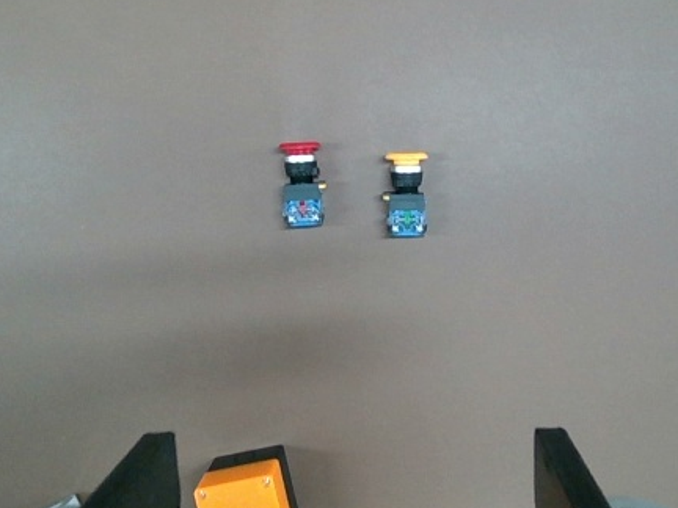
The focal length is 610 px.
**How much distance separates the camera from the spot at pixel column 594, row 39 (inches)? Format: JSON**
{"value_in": 20.9}

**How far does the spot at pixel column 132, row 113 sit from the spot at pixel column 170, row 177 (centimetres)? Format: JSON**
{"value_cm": 6.9}

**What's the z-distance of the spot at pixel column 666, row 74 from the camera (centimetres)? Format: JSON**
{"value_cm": 52.9}

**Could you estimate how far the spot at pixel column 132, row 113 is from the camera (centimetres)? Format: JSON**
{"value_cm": 57.8}

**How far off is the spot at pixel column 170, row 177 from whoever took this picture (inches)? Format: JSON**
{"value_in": 23.0}

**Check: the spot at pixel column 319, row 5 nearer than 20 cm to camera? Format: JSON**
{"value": false}

